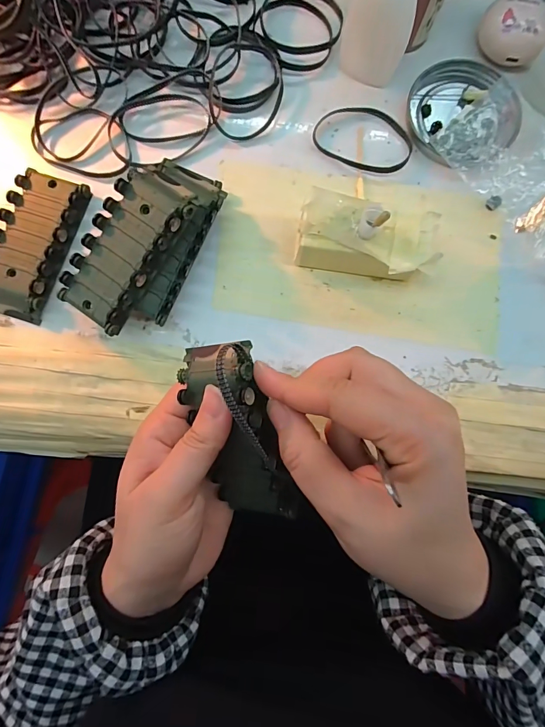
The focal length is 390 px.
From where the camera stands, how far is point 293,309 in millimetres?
261

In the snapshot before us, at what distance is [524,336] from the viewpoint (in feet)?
0.870

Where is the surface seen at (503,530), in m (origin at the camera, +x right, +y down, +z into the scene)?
(0.121, 0.087, 0.202)

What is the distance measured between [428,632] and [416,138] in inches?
12.14

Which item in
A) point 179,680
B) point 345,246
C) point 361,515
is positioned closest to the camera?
point 361,515

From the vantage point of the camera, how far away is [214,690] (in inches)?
10.36

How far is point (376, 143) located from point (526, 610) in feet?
0.945

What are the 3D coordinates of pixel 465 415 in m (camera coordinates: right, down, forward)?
(0.126, 0.034, 0.252)

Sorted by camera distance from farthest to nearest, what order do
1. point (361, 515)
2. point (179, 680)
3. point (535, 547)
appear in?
point (179, 680) > point (535, 547) > point (361, 515)

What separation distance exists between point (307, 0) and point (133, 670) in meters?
0.446

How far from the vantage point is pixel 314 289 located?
0.263 meters

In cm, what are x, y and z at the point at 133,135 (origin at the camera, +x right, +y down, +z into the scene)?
(-9.9, -16.3, 27.6)

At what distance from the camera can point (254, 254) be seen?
26.5 centimetres

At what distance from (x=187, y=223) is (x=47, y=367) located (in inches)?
4.96

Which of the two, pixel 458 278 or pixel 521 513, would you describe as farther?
pixel 458 278

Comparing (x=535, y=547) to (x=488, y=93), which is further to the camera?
(x=488, y=93)

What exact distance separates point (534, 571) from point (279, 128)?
30.4cm

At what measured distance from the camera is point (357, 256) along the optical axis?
0.234 m

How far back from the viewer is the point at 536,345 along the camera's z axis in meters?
0.264

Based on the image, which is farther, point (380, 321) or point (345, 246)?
point (380, 321)

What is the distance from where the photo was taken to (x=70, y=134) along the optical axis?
27.5 centimetres

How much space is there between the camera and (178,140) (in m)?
0.279

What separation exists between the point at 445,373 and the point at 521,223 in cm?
11.5
